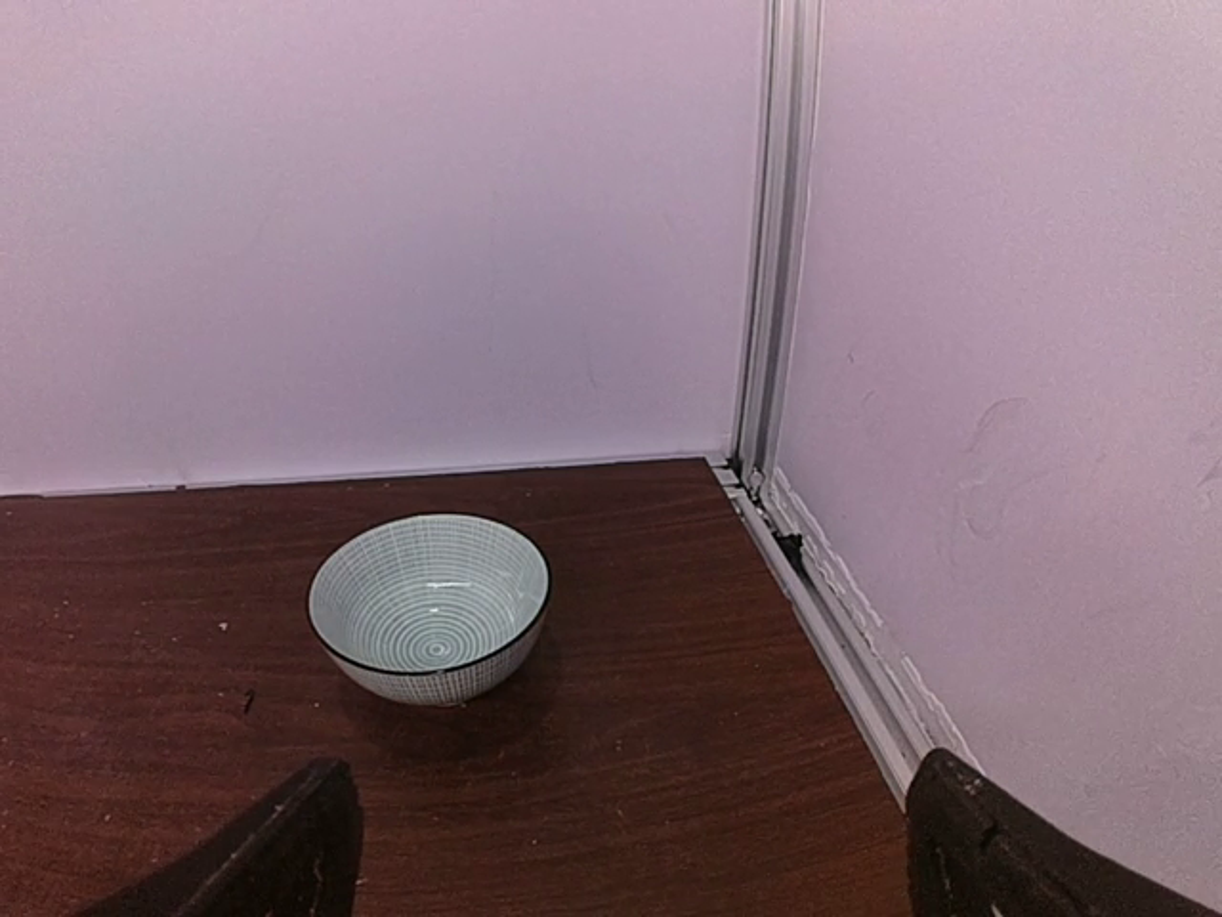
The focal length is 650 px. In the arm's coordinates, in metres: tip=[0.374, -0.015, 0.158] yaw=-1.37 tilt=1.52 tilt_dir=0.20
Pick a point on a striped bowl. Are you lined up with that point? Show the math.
Striped bowl: pixel (426, 606)
Where the gripper would land if it went straight down: below the image
Gap right in the image ≈ -0.098 m
Gap up in the image ≈ 0.184 m
Image right, in the arm's axes = (cos(yaw), sin(yaw)) = (cos(-1.37), sin(-1.37)) = (0.199, -0.980)
Image up, in the arm's axes = (-sin(yaw), cos(yaw)) = (0.980, 0.199)
Move = gap right * image right + gap up * image up = -0.098 * (0.199, -0.980) + 0.184 * (0.980, 0.199) = (0.161, 0.133) m
Goal = tip + move = (0.374, -0.015) + (0.161, 0.133) = (0.535, 0.118) m
Distance to move = sqrt(0.161^2 + 0.133^2) = 0.209 m
Lined up (within 0.02 m)? 0.209 >= 0.02, so no
